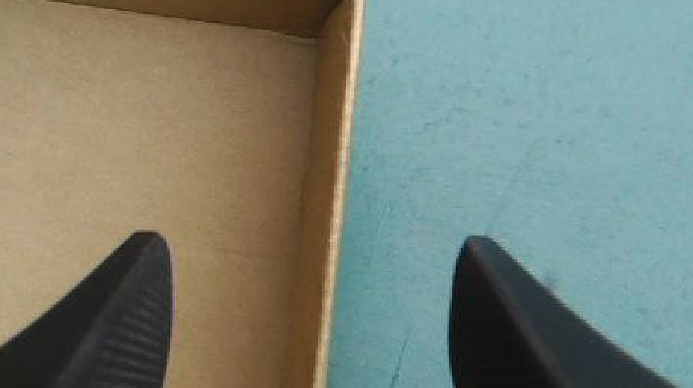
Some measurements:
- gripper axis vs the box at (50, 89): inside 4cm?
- no
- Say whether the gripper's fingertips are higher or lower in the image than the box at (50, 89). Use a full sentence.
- In the image, the gripper's fingertips appear lower than the box at (50, 89).
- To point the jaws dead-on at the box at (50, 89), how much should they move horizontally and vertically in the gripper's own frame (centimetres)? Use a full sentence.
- In the end effector's frame, pointing the fingers straight at the box at (50, 89) calls for a shift of 10.4cm left and 3.2cm down.
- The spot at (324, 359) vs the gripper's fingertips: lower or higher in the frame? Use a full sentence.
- In the frame, the spot at (324, 359) appears lower than the gripper's fingertips.
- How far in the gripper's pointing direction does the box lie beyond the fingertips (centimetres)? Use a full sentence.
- Depth-wise, along the approach, the box lies in front of the fingers by 17.7cm.
